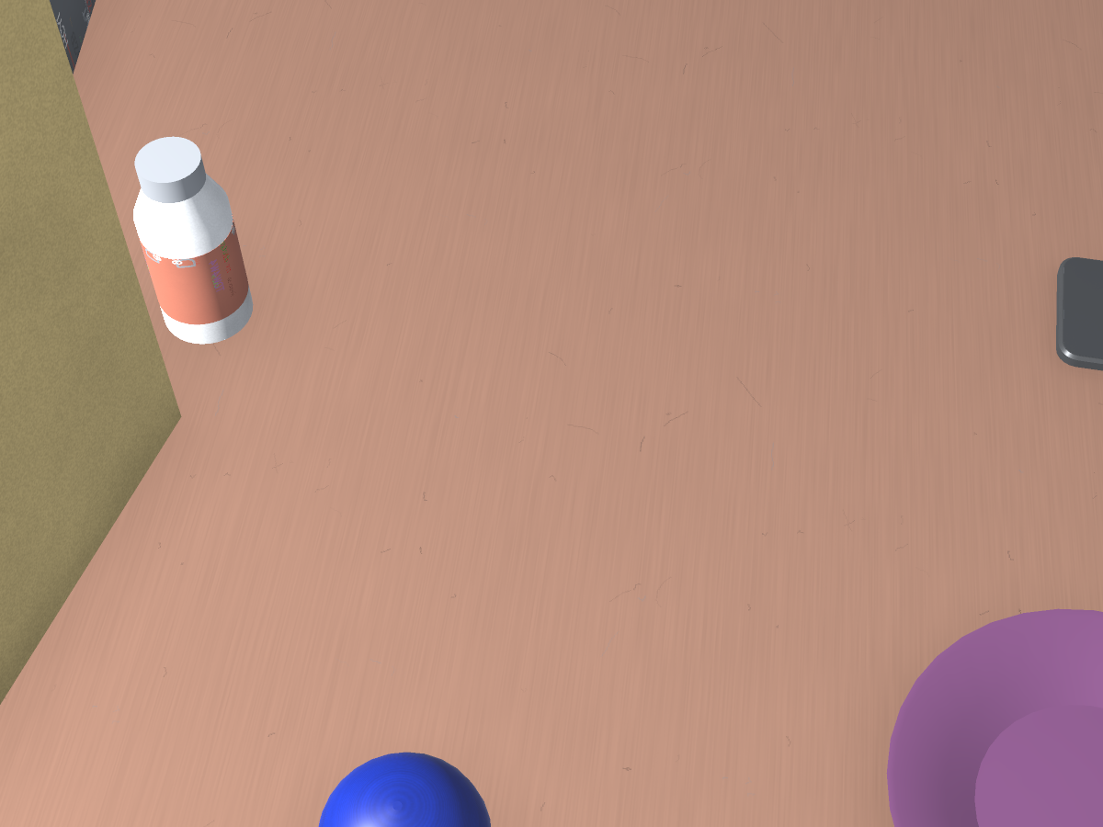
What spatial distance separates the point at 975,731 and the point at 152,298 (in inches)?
17.81

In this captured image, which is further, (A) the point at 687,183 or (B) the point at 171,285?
(A) the point at 687,183

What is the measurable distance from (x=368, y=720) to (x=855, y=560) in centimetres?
22.8

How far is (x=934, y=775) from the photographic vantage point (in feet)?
2.141

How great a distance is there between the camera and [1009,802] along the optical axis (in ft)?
2.145

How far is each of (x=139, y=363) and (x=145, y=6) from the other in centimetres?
33.1

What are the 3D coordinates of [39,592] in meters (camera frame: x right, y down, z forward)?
(-0.220, 0.077, 0.693)

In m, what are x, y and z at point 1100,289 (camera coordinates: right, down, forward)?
(0.276, -0.062, 0.813)

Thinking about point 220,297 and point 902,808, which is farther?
point 220,297

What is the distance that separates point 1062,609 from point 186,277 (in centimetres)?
42.5

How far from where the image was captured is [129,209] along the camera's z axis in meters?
0.864

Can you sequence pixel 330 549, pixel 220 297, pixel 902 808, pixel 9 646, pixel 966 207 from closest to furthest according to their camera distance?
pixel 902 808 < pixel 9 646 < pixel 330 549 < pixel 220 297 < pixel 966 207

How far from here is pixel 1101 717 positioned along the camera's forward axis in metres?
0.676

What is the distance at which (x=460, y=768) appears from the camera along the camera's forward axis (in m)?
0.669

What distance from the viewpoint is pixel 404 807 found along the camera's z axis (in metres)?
0.588

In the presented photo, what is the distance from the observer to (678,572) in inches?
28.55

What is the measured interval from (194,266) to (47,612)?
0.570 feet

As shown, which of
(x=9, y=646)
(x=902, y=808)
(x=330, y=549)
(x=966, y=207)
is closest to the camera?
(x=902, y=808)

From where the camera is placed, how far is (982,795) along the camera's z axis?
65.6 centimetres

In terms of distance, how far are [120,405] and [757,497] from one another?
291mm

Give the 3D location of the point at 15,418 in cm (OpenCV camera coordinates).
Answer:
(-21.1, 0.2, 63.6)

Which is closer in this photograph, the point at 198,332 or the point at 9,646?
the point at 9,646

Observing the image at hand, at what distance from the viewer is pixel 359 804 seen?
59.2 cm
